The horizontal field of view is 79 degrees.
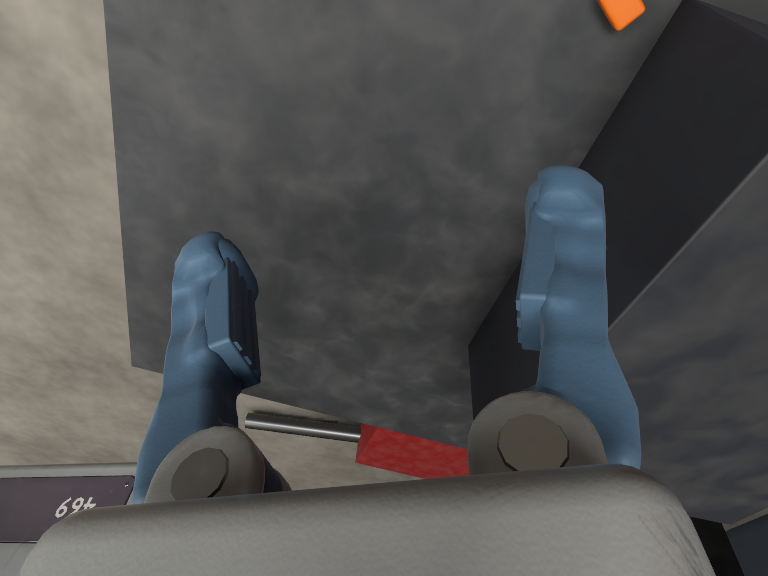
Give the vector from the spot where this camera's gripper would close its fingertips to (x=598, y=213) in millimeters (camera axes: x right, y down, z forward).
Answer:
(45, -1, -27)

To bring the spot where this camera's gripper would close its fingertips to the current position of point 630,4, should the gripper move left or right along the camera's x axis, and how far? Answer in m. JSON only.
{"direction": "right", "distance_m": 0.161}

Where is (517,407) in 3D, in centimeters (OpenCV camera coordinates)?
(1.9, 1.7, 6.8)

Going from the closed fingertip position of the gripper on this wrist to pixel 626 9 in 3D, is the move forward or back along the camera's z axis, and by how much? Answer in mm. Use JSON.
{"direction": "forward", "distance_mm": 182}

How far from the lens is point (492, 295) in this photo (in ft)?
1.654

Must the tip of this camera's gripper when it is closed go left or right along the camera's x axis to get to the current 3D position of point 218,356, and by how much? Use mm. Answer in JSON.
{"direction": "left", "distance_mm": 33}

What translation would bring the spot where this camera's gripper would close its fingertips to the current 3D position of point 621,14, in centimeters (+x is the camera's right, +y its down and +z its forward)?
(15.8, -16.6, 18.4)

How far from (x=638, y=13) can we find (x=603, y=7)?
2.3cm

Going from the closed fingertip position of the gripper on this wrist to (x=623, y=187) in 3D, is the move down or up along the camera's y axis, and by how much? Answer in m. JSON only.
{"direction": "up", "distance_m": 0.055}

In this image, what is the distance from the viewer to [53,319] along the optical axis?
179.9 cm

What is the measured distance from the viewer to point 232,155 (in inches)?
16.30

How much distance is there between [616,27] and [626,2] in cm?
1.5

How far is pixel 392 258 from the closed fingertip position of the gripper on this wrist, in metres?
0.358

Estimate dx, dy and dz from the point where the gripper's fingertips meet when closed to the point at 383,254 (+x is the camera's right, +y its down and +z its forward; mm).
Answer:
(0, -20, 355)

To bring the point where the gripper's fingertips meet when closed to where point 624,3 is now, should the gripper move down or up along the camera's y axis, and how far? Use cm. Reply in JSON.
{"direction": "up", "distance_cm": 17.1}

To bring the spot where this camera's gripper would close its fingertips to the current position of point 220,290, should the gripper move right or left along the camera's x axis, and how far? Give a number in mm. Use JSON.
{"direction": "left", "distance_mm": 37}

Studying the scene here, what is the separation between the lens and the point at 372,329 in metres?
0.557

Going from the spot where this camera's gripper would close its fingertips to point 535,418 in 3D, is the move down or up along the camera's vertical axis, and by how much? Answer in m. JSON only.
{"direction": "down", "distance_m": 0.033}

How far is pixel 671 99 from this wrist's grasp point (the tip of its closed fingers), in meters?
0.272

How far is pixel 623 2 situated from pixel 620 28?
0.051 feet
